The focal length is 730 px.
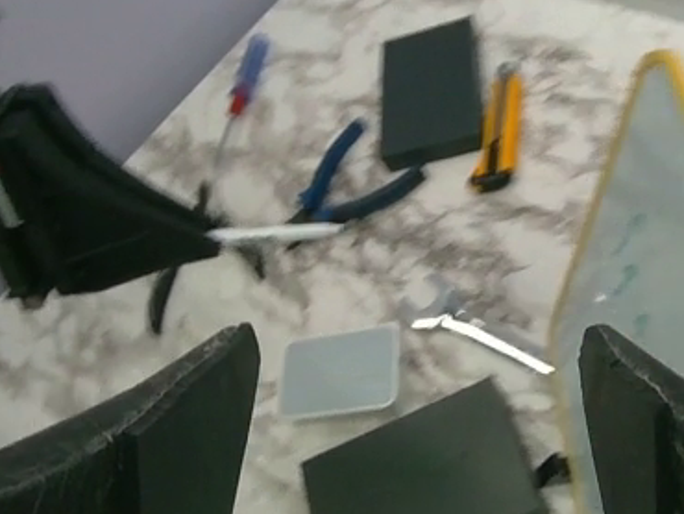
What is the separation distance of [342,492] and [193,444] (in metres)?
0.432

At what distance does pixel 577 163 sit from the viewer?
0.600 metres

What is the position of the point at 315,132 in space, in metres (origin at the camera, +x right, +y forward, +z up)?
(-0.026, 0.769, 0.131)

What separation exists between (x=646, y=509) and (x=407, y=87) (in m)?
0.642

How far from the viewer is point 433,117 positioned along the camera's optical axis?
2.192ft

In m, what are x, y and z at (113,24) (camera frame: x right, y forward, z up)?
(-0.257, 0.860, 0.264)

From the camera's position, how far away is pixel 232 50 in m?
0.913

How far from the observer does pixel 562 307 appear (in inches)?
17.92

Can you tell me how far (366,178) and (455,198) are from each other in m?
0.101

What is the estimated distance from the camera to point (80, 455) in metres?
0.085

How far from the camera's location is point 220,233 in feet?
1.387

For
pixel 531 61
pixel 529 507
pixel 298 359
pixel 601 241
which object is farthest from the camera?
pixel 531 61

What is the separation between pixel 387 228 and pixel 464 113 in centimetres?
12.7

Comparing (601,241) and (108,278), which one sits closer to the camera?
(601,241)

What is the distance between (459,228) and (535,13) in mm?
261

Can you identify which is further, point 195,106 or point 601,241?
point 195,106

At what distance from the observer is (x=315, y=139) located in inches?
30.05

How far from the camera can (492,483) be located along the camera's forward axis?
474 millimetres

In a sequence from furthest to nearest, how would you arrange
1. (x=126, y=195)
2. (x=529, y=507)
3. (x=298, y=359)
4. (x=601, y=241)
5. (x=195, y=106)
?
1. (x=195, y=106)
2. (x=298, y=359)
3. (x=529, y=507)
4. (x=126, y=195)
5. (x=601, y=241)

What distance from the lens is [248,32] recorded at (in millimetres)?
978

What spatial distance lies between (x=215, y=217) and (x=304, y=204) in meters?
0.116

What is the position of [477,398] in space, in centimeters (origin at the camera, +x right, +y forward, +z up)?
(9.7, 50.9, -10.0)

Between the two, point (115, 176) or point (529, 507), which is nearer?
point (115, 176)
